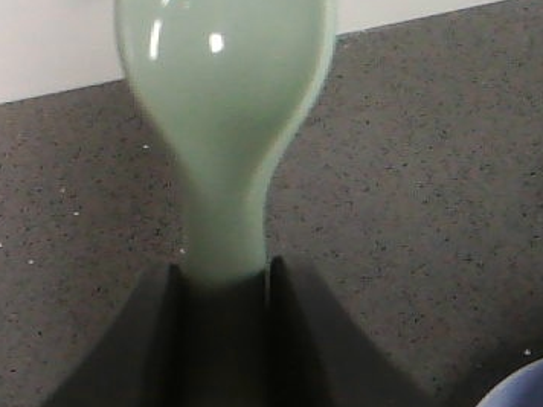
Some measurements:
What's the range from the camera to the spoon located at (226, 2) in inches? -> 4.0
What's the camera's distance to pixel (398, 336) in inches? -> 18.2
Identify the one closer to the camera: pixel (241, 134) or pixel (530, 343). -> pixel (241, 134)
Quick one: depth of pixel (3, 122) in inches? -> 20.8
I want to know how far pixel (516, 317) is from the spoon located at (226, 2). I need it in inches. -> 16.2
